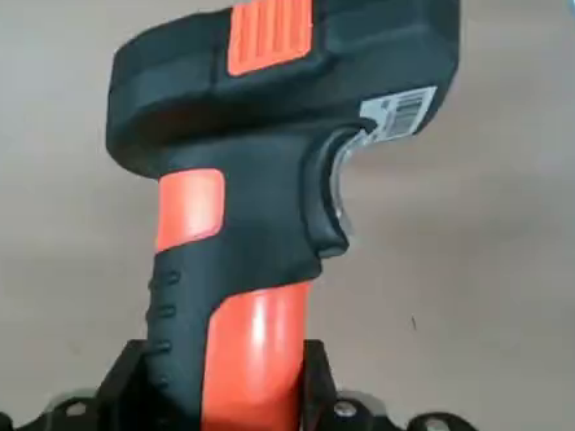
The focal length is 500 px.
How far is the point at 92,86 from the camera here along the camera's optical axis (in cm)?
40.9

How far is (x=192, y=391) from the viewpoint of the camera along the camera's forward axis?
4.82 inches

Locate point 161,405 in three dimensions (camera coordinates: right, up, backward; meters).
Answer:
(-0.032, -0.048, -0.125)

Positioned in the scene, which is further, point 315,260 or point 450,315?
point 450,315

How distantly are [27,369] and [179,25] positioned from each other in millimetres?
408

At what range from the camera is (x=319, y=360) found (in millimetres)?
133

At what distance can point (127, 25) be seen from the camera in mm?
404

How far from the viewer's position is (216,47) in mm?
111

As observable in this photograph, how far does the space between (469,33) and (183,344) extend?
1.166ft

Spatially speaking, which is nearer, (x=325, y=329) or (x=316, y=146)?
(x=316, y=146)

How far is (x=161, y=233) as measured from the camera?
0.13m

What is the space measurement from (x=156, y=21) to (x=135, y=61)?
317 millimetres

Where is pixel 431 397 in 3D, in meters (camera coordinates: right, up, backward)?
(0.112, -0.142, -0.402)

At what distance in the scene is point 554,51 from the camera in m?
0.39

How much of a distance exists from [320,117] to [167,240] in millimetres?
50

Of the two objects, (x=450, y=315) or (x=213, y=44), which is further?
(x=450, y=315)

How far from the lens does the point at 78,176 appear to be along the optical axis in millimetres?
413

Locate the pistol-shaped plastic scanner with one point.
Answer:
[284, 79]
